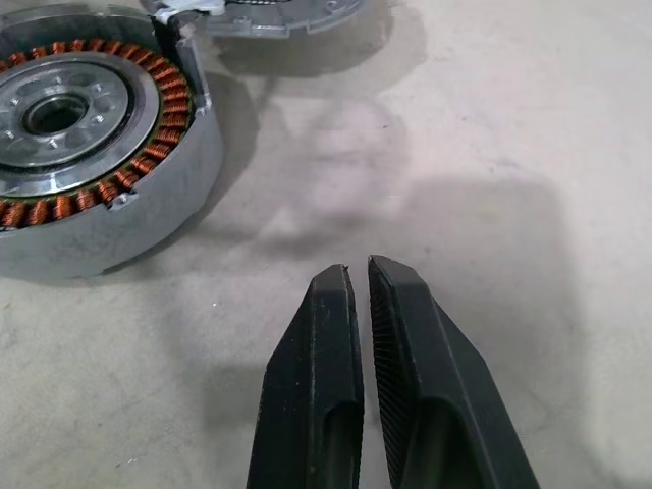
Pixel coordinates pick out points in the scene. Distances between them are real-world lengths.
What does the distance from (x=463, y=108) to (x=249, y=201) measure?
3.30 inches

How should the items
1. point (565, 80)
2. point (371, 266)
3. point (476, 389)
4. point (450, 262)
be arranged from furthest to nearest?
point (565, 80) > point (450, 262) > point (371, 266) > point (476, 389)

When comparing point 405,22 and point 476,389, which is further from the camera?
point 405,22

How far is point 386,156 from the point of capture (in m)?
0.13

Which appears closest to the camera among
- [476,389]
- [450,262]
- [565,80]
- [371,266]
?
[476,389]

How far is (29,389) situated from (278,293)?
0.07 metres

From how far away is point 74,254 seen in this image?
0.10 metres

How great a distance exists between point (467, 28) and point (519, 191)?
0.08 m

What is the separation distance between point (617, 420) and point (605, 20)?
160 millimetres

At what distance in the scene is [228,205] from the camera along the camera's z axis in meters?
0.12

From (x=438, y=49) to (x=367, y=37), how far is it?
0.094ft

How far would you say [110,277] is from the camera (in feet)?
0.36

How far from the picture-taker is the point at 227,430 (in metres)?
0.10

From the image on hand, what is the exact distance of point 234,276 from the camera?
0.11m

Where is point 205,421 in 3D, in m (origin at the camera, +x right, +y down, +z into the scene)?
(-0.028, 0.042, 0.096)

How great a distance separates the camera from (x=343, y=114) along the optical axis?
0.14 meters

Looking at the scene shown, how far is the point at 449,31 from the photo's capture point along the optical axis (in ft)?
0.53

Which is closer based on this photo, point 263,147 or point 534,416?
point 534,416

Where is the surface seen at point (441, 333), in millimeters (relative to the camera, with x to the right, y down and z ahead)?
(20, 15, 67)

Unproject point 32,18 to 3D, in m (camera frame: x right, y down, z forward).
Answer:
(-0.090, -0.071, 0.124)

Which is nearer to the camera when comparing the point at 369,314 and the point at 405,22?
the point at 369,314

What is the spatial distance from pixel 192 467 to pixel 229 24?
12.0 centimetres

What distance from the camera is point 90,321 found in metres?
0.10
